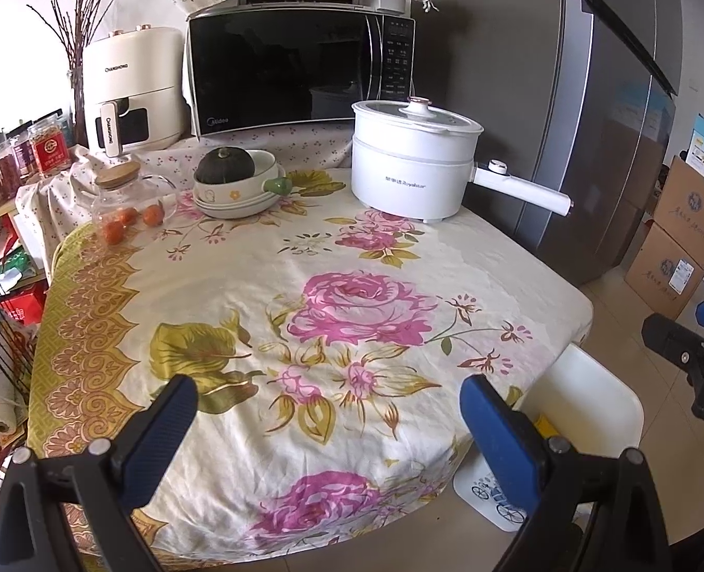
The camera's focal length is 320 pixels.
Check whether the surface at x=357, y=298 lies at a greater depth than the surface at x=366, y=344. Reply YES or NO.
YES
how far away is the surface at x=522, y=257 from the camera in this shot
0.490m
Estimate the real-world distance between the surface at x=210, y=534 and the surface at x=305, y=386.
0.168m
